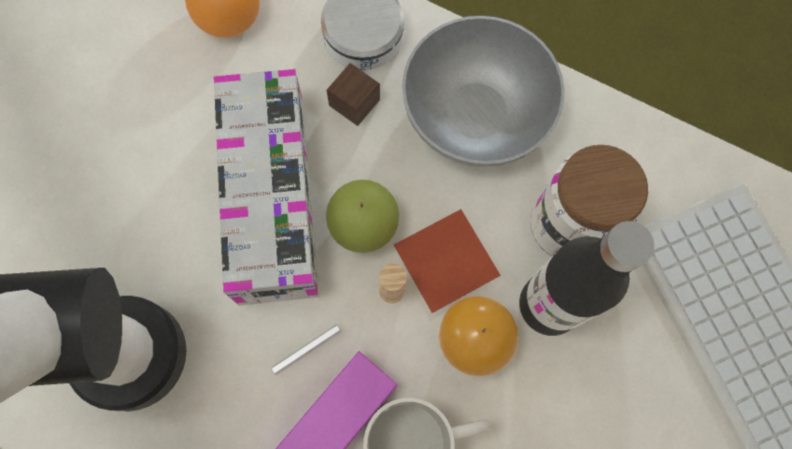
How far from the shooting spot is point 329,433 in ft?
2.031

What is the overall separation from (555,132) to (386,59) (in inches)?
7.43

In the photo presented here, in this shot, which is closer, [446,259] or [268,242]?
[268,242]

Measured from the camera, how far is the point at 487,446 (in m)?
0.648

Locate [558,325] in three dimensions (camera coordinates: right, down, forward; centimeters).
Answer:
(14.0, 8.6, 61.5)

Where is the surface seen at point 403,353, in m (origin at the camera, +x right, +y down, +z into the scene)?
(0.007, 0.120, 0.669)

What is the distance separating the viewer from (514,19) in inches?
63.70

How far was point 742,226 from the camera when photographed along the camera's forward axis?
0.695 m

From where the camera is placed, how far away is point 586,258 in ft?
1.672

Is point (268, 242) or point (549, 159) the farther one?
point (549, 159)

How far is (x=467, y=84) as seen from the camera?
2.435ft

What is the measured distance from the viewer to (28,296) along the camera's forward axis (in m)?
0.448

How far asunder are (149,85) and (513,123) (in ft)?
1.230

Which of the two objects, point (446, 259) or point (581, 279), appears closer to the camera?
point (581, 279)

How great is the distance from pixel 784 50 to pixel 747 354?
1.209 m

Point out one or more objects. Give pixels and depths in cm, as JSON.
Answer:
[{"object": "tile", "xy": [446, 260], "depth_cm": 69.1}, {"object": "jar", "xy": [588, 196], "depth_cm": 59.0}]

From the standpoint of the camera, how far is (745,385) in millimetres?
653

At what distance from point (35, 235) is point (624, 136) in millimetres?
591
